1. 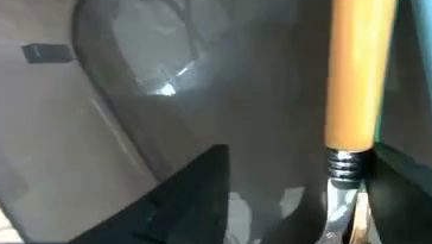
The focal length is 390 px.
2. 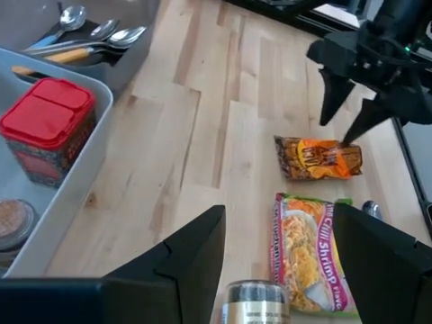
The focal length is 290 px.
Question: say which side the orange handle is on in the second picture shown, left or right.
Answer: left

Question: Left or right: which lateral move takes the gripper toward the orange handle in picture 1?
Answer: right

